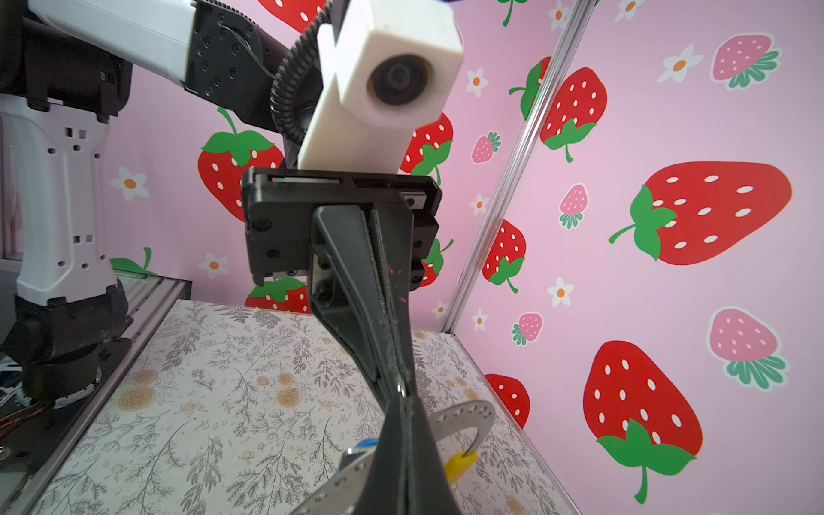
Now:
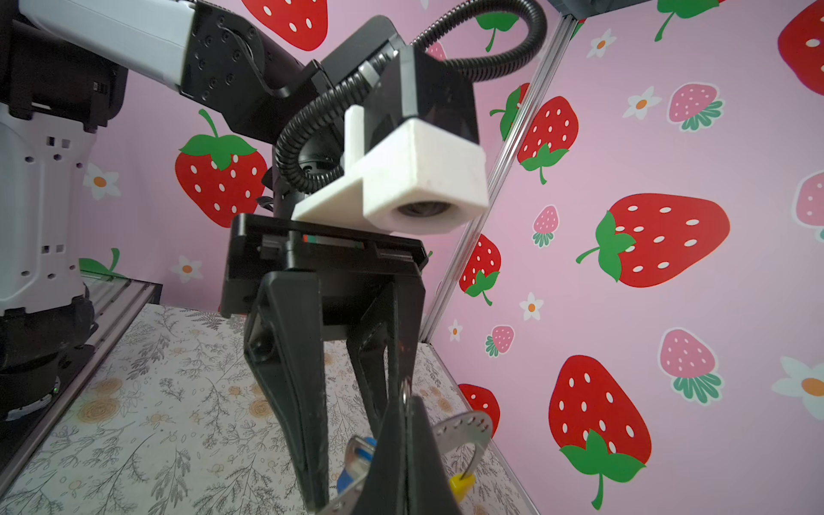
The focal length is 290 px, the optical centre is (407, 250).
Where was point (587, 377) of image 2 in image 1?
[625, 364]
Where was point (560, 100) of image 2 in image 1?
[585, 71]
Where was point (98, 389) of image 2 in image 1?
[135, 380]
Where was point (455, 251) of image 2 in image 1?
[477, 239]
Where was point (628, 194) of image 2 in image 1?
[667, 164]
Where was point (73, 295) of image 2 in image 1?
[107, 285]
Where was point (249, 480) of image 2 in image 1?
[279, 467]
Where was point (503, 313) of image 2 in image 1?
[530, 300]
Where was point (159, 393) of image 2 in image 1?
[192, 383]
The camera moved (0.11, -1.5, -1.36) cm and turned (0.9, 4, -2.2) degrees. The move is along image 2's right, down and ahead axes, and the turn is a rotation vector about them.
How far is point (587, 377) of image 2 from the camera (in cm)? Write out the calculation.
Same point in image 1: (625, 364)
Lens distortion: small
Corrected for the turn = (625, 364) rotated by (-0.9, -4, 2.2) degrees = (592, 371)
Disparity in y = 371 − 377 = -6 px, too small to triangulate
Depth by eye ≈ 54.6 cm
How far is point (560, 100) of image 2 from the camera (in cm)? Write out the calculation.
Same point in image 1: (585, 71)
Lens distortion: small, but non-square pixels can throw off triangulation
Depth by eye ≈ 75.3 cm
